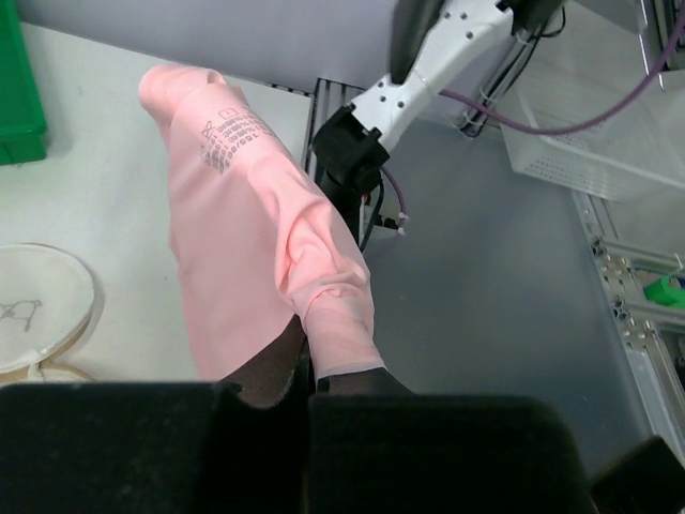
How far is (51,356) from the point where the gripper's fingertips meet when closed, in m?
0.39

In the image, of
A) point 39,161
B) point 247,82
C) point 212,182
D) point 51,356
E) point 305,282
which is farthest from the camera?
point 247,82

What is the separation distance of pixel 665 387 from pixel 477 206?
379mm

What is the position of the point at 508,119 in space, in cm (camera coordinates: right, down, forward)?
(29.5, -24.6, 73.1)

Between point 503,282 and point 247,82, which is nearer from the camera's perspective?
point 503,282

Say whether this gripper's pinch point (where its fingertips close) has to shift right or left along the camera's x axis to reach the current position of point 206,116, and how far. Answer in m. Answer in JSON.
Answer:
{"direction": "left", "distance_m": 0.041}

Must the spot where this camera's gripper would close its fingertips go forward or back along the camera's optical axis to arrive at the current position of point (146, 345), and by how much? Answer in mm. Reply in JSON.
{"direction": "forward", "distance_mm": 294}

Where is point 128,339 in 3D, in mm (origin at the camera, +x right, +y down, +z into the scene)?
(-225, 85, 441)

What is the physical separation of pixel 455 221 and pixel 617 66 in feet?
1.66

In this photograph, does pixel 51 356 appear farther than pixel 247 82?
No

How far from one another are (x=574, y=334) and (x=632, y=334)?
0.11 meters

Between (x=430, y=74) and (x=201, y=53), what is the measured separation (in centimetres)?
46.5

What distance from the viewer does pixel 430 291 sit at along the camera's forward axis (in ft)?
1.93

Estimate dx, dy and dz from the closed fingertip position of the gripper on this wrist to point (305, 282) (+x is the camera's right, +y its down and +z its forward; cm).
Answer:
(-0.4, -1.1, -3.1)

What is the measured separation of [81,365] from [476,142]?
0.72m

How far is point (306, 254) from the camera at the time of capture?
121mm

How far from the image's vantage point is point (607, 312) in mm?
661

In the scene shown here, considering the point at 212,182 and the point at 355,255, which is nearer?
the point at 355,255

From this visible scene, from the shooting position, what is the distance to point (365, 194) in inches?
20.97

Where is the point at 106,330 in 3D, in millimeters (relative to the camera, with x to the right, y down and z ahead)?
(-248, 75, 439)

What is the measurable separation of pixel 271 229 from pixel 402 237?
50.8 centimetres

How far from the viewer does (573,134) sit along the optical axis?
2.925 ft

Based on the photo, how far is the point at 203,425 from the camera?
0.109 feet

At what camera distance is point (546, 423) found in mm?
32

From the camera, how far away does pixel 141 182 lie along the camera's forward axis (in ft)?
1.80

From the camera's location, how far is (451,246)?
2.106 feet

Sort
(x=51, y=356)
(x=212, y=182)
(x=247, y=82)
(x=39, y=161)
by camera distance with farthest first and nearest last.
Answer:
(x=247, y=82) > (x=39, y=161) > (x=51, y=356) > (x=212, y=182)
